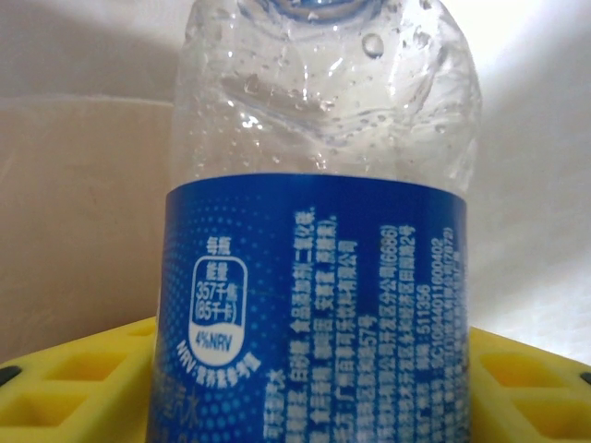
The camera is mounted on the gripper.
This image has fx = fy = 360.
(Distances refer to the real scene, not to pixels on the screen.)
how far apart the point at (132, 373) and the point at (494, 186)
350 mm
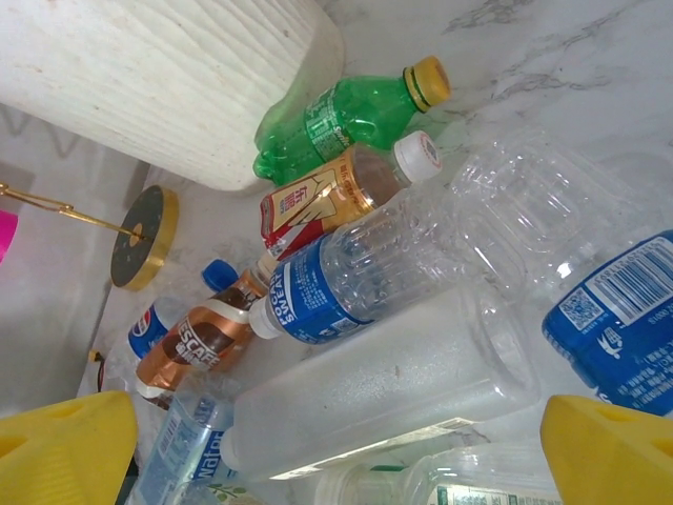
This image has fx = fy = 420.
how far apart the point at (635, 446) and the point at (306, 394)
176 mm
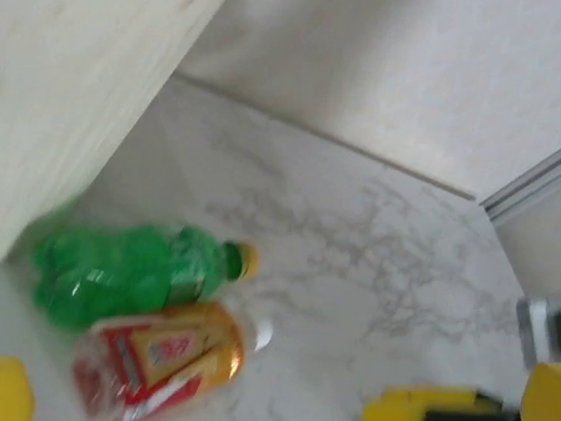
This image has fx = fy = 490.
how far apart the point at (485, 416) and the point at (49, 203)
246 mm
